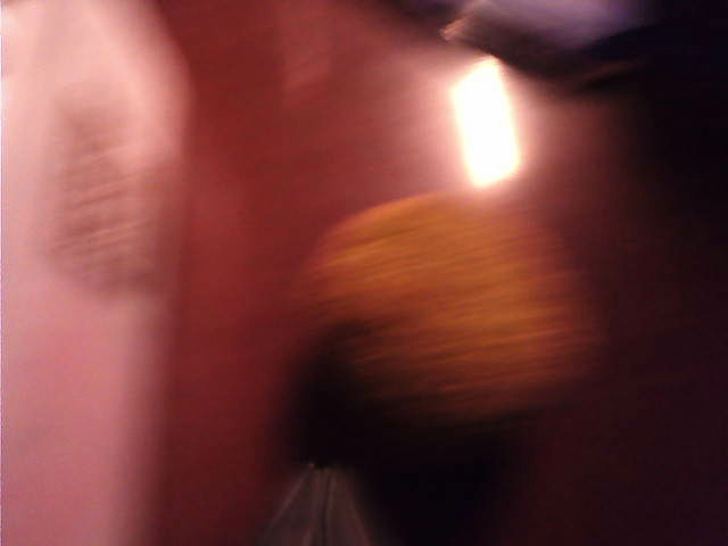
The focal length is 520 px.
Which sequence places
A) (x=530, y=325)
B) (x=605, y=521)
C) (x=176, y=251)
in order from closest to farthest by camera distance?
(x=530, y=325), (x=605, y=521), (x=176, y=251)

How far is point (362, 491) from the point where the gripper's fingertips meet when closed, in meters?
0.066

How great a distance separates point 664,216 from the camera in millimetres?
179

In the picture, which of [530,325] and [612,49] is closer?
[530,325]

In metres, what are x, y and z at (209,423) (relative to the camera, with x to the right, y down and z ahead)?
(-0.050, 0.048, 0.162)

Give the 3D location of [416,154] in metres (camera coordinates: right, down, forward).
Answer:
(0.017, -0.043, 0.190)

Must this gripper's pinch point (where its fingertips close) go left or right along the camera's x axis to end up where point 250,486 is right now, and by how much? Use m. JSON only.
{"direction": "left", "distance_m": 0.027}

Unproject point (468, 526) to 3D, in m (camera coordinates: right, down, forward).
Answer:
(0.028, 0.074, 0.152)

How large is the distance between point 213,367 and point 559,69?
16.6 centimetres

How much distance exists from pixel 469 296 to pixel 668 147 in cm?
12.0

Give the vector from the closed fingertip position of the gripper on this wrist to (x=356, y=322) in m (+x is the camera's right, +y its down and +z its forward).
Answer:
(0.006, -0.025, 0.029)

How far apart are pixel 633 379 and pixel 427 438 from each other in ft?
0.259

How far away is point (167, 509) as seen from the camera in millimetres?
154

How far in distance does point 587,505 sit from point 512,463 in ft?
0.079

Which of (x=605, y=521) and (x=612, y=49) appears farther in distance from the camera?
(x=612, y=49)

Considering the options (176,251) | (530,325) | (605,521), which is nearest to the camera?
(530,325)

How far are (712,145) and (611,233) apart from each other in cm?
5.3

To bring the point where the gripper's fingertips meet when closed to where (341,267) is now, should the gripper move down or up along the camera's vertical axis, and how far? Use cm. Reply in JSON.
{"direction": "up", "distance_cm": 3.8}

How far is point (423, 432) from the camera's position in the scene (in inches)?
4.88

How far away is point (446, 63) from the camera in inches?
7.91

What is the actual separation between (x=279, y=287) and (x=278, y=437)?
0.159ft

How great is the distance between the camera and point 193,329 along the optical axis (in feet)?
0.563

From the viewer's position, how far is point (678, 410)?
16.0 cm

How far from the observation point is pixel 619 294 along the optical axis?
0.172 m

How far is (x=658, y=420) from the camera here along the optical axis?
0.160m

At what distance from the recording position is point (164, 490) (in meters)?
0.155

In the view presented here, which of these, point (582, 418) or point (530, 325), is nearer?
point (530, 325)
